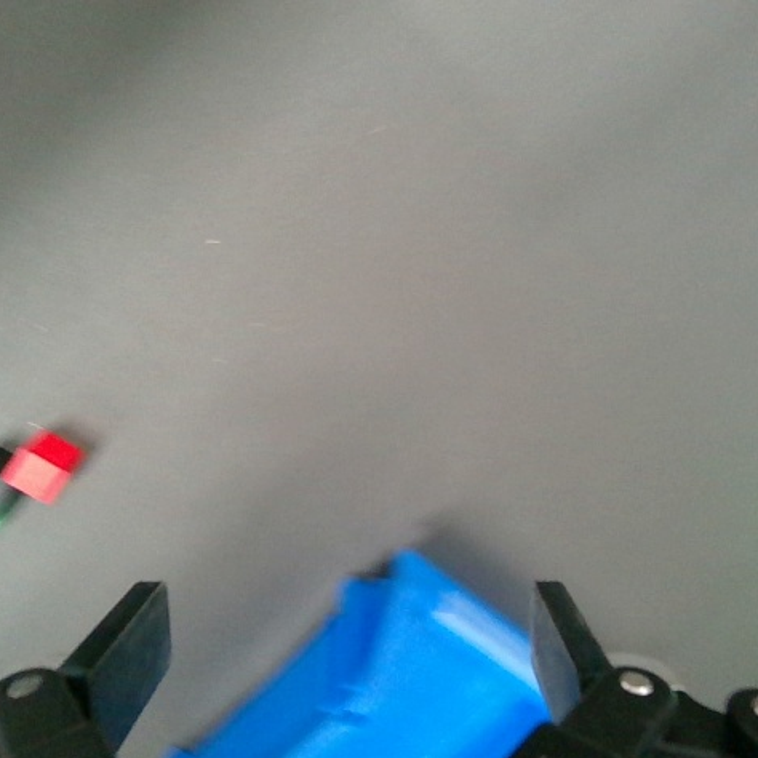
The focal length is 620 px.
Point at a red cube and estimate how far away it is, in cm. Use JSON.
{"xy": [42, 467], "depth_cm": 47.2}
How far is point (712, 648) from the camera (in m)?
0.64
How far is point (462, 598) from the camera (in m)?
0.53
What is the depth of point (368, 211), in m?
0.46
